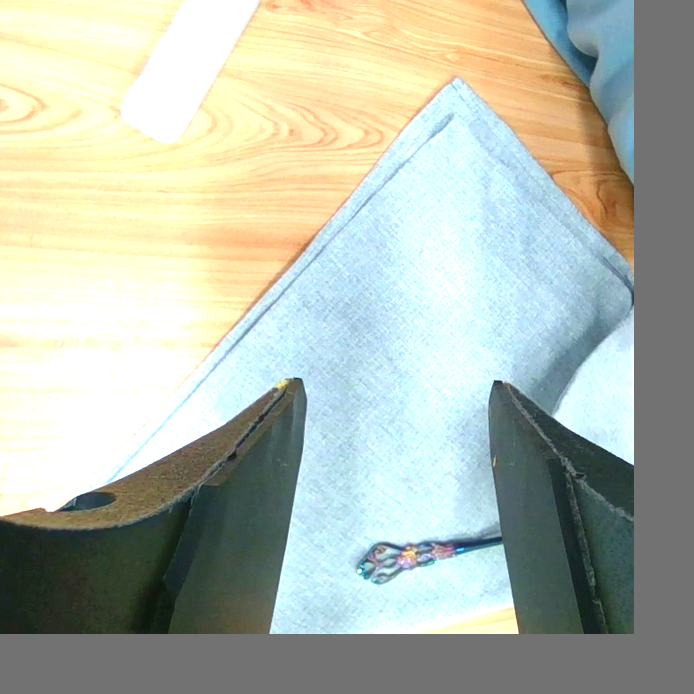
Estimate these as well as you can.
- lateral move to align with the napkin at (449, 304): 3 cm to the right
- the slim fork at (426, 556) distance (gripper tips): 26 cm
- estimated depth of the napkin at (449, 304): 37 cm
